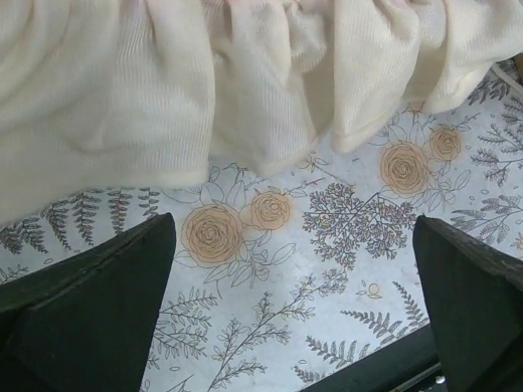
Q1. How far is the fingertip position from the ruffle (millimeters)?
A1. It measures 98 millimeters.

